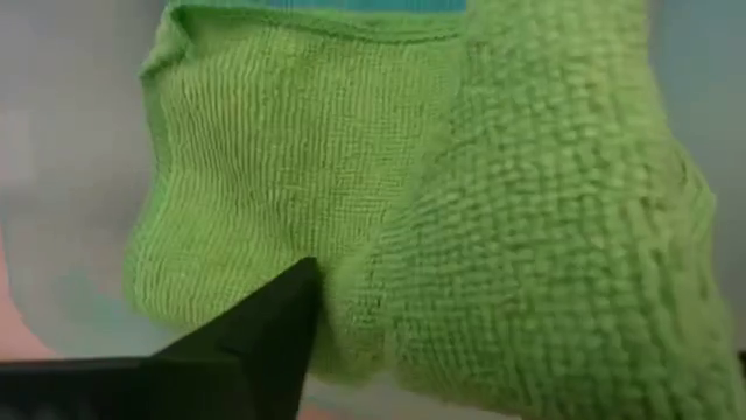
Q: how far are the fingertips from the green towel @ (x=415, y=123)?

4.5 centimetres

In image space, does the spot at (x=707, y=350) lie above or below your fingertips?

below

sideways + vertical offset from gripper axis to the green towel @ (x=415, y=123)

right by 0.3 centimetres, up by 3.9 centimetres

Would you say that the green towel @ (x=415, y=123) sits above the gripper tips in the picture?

yes

